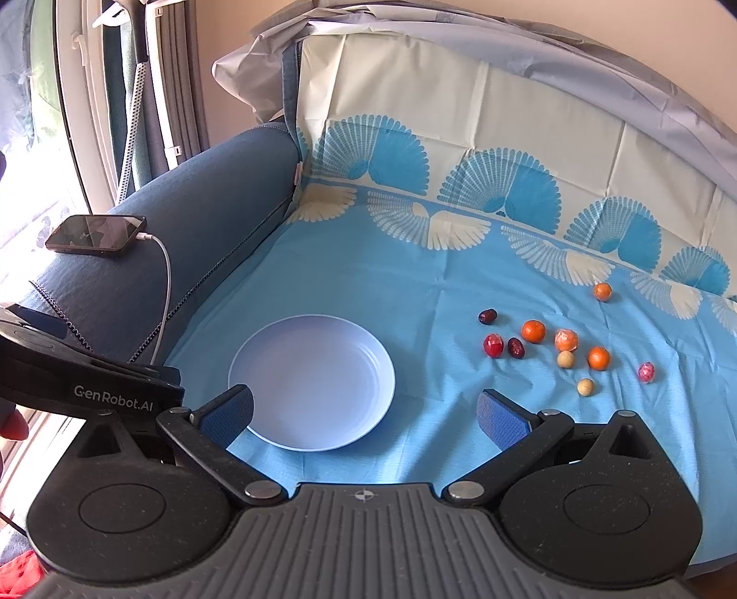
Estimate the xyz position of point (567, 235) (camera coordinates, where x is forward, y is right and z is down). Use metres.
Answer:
(0.669, 0.452, -0.164)

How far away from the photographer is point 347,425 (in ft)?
1.212

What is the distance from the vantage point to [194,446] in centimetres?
7.0

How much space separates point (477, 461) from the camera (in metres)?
0.347

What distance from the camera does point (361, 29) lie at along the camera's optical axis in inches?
21.26

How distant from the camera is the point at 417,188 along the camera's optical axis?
712 mm

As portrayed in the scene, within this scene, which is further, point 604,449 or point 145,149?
point 145,149

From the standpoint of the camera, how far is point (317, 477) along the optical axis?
1.083 feet

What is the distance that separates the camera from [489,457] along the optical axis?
35.0cm

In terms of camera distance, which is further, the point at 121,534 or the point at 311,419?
the point at 311,419

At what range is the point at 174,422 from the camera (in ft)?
0.265

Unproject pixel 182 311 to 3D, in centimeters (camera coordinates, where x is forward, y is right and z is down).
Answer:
(44.7, -26.4, 0.4)

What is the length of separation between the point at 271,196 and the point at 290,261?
16.2cm

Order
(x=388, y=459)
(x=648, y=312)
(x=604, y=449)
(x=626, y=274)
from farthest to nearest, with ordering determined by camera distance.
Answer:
(x=626, y=274)
(x=648, y=312)
(x=388, y=459)
(x=604, y=449)

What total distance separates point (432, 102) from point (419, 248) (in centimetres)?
31.2

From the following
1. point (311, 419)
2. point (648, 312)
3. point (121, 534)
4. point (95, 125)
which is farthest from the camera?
point (95, 125)

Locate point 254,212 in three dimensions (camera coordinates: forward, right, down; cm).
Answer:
(59.5, -20.6, -17.7)

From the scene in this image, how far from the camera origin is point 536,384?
1.395 feet

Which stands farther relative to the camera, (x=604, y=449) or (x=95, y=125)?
(x=95, y=125)

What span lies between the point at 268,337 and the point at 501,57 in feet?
2.162

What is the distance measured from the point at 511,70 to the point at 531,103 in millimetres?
79

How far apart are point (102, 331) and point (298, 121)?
2.003ft

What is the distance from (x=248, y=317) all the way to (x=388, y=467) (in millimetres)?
285
